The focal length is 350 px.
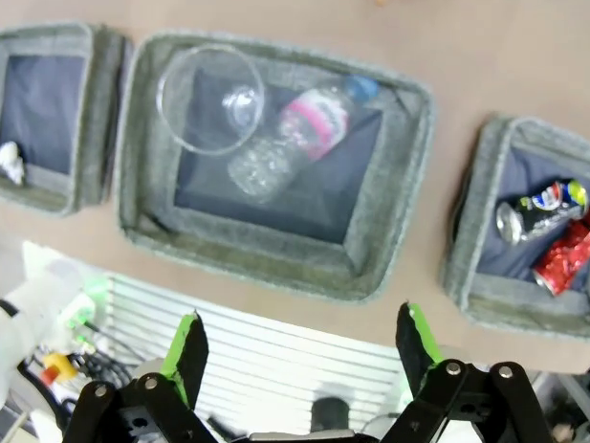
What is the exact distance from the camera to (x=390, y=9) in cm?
32.6

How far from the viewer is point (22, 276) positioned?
60.74 inches

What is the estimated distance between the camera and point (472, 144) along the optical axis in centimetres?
35.7

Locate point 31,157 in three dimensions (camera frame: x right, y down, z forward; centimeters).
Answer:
(-38.3, -9.5, 40.2)

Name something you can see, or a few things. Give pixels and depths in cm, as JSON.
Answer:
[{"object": "crumpled white paper", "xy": [4, 162], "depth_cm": 37.6}]

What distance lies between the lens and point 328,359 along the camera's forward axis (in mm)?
615

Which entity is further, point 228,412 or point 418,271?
point 228,412

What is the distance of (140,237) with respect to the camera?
355 mm

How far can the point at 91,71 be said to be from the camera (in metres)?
0.291

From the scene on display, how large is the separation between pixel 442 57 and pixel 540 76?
135mm

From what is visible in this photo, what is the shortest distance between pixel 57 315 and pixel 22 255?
4.681 ft

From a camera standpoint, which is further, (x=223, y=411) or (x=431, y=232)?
(x=223, y=411)

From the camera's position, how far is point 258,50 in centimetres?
30.0

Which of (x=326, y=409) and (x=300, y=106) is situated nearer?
(x=300, y=106)

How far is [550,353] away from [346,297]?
15.14 inches

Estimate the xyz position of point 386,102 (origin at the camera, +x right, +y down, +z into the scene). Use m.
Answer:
(0.095, -0.123, 0.342)

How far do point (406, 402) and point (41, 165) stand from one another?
74.6 cm

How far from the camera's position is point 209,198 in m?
0.396
